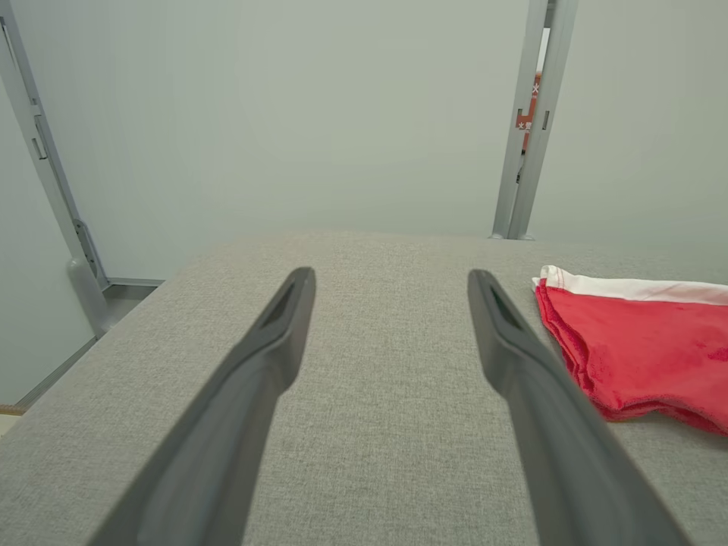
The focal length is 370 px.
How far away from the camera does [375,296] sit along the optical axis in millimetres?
364

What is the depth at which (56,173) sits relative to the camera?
2.753 feet

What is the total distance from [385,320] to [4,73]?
692 millimetres

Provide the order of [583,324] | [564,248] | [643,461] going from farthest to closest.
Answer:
[564,248] → [583,324] → [643,461]

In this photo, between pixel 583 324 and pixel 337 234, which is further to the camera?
pixel 337 234

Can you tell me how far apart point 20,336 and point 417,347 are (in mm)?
686

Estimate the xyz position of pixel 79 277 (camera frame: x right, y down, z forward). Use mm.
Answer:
(-543, 8, 714)

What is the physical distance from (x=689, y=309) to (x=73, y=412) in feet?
1.66

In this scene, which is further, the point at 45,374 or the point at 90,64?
the point at 90,64

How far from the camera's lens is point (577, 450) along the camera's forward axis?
5.9 cm

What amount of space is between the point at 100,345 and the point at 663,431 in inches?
17.98

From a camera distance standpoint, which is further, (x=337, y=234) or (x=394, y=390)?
(x=337, y=234)

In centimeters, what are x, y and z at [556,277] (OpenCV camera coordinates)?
(18.1, 0.5, 33.8)

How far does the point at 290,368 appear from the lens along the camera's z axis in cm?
8.5

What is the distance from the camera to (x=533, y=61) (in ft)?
2.09

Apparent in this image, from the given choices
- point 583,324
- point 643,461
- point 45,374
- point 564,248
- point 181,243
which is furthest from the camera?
point 181,243

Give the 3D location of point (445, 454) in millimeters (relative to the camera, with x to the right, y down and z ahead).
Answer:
(50, 111, 226)

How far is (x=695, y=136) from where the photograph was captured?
2.171ft

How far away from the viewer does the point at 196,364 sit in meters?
0.30

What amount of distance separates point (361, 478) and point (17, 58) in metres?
0.98

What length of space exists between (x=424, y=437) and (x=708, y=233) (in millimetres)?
906

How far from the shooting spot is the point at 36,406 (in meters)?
0.29

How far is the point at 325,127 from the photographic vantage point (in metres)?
0.73
